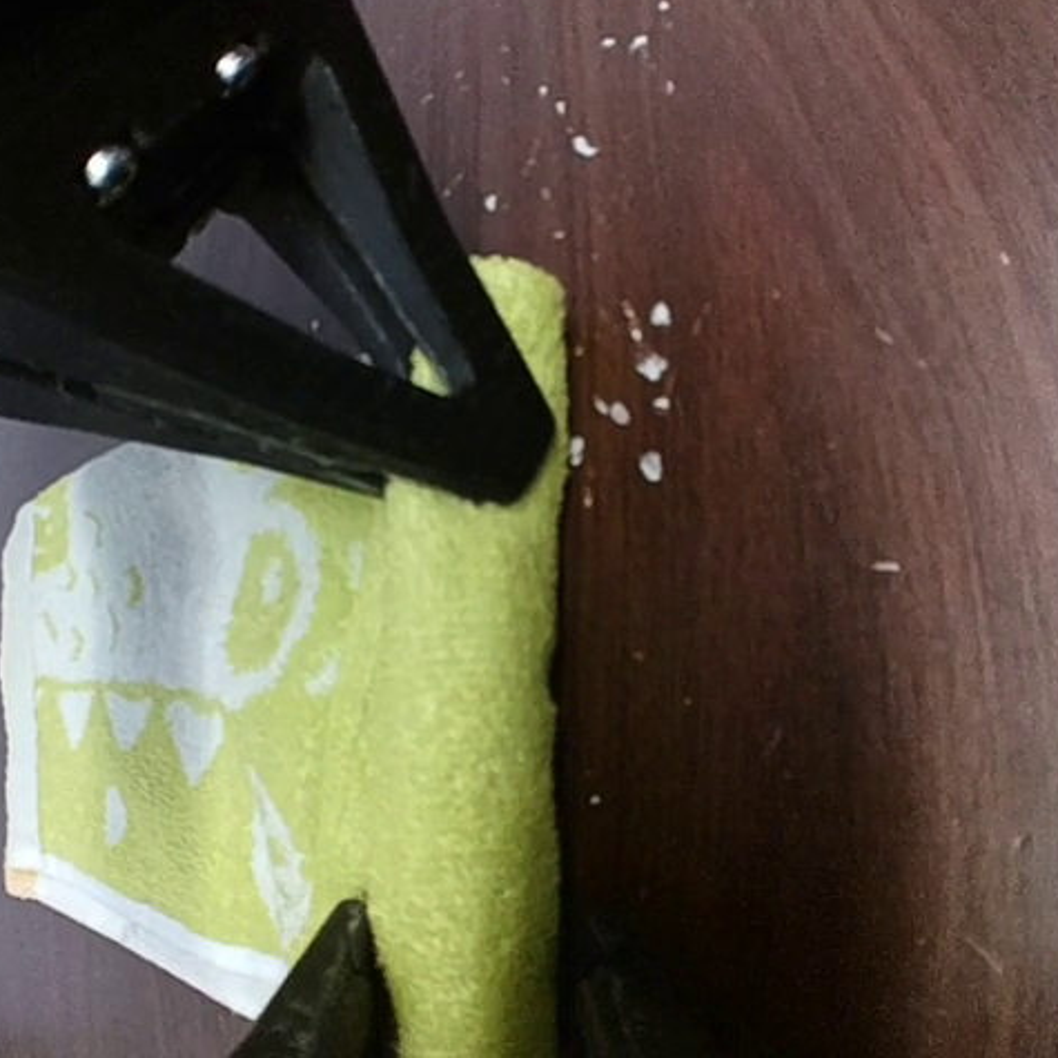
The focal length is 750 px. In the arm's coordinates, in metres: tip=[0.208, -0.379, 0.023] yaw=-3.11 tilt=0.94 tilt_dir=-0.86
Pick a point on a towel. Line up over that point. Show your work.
Towel: at (277, 702)
Where the gripper would land: (474, 934)
Error right in the image ≈ -0.045 m
Error up in the image ≈ 0.033 m
Image right, in the arm's axes = (cos(yaw), sin(yaw)) = (cos(-3.11), sin(-3.11)) = (-1.000, -0.032)
Image up, in the arm's axes = (-sin(yaw), cos(yaw)) = (0.032, -1.000)
Move = error right × image right + error up × image up = -0.045 × (-1.000, -0.032) + 0.033 × (0.032, -1.000) = (0.046, -0.032) m
New position = tip + move = (0.208, -0.379) + (0.046, -0.032) = (0.254, -0.411) m
Distance to move = √(0.046² + (-0.032)²) = 0.056 m
Lined up before the move (within 0.02 m)? 0.056 ≥ 0.02, so no
